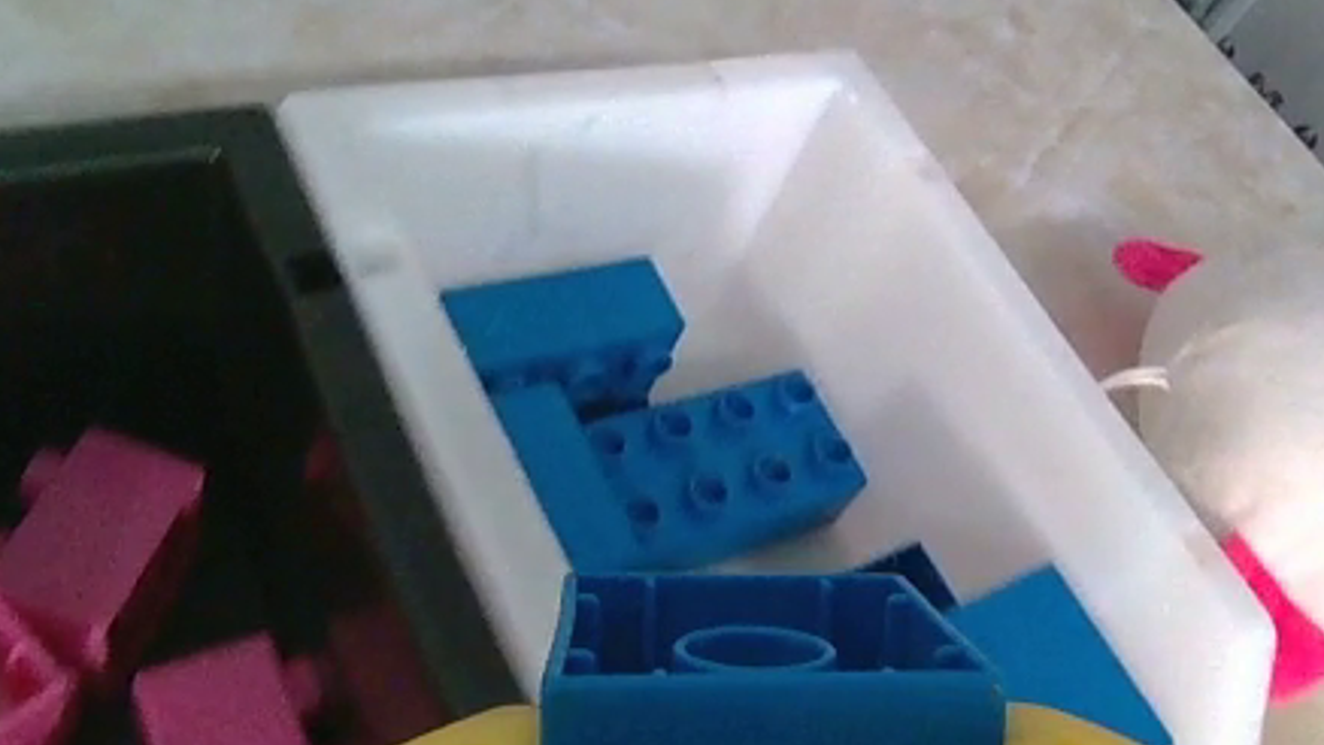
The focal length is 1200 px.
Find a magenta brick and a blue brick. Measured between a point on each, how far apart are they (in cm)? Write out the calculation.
Magenta brick: at (95, 558), depth ≈ 17.9 cm
Blue brick: at (768, 743), depth ≈ 7.5 cm
Gap in the image plane ≈ 10.1 cm
Depth gap = 17.9 - 7.5 = 10.4 cm
Distance = sqrt(gap in the image plane^2 + depth gap^2) = sqrt(10.1^2 + 10.4^2) = 14.5 cm
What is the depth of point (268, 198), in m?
0.18
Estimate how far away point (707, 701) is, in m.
0.07
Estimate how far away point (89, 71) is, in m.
0.28
